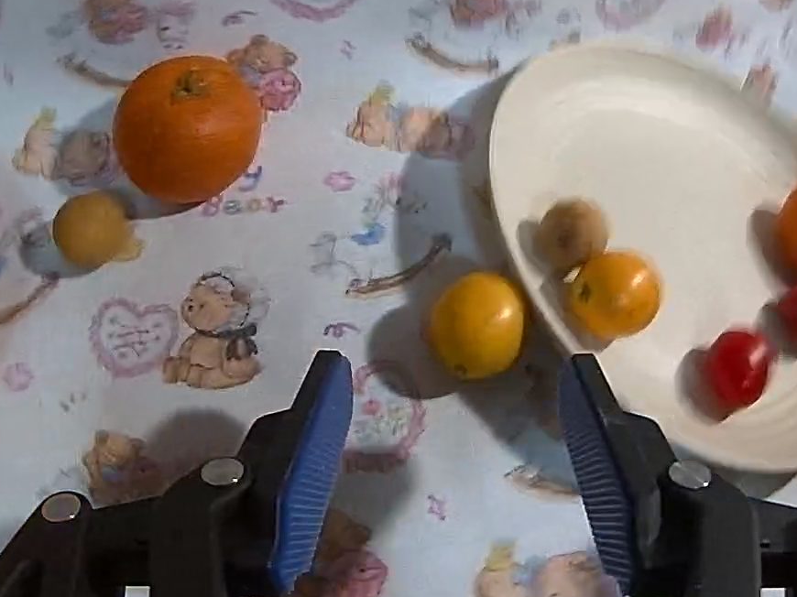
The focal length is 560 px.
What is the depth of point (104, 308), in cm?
14.7
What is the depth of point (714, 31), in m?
0.253
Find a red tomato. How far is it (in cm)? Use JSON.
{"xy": [736, 363], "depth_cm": 16.4}
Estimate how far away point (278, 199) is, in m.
0.185
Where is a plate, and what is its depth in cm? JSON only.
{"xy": [685, 165], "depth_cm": 23.5}
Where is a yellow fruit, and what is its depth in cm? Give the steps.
Position in the image: (477, 321)
Opposite edges: (443, 362), (516, 289)
Size in the image = √((516 - 443)² + (362 - 289)²) = 103 px
Physical size ≈ 2.9 cm
Depth = focal length · physical size / size in the image = 560 · 2.9 / 103 = 15.8 cm
